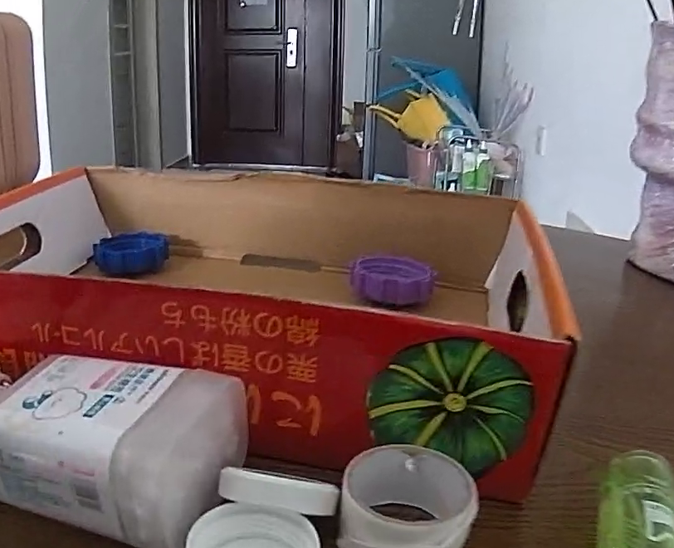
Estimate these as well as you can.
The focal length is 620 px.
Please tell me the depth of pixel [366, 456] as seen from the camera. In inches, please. approximately 7.9 inches
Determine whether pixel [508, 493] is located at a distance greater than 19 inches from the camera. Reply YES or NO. NO
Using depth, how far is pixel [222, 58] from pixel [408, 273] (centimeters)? approximately 468.7 centimeters
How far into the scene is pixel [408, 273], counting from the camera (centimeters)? approximately 39.2 centimeters
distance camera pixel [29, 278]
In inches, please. approximately 8.9 inches
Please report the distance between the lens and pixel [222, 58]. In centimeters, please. approximately 465.3 centimeters
